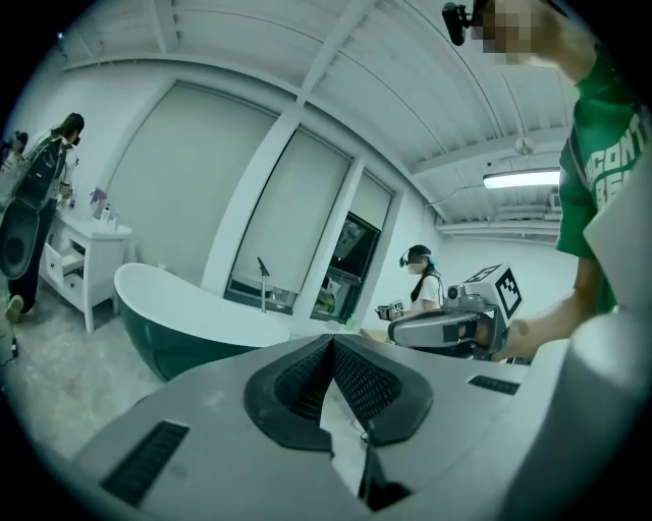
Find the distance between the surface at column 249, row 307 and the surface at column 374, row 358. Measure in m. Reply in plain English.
Somewhere around 1.79 metres.

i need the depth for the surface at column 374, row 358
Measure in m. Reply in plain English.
It's 0.07 metres away.

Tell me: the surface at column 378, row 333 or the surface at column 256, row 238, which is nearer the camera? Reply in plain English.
The surface at column 256, row 238 is the nearer one.

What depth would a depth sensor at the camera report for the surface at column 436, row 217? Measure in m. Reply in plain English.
Roughly 2.46 metres.

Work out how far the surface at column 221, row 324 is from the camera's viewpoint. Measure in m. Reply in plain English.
The depth is 1.06 metres.

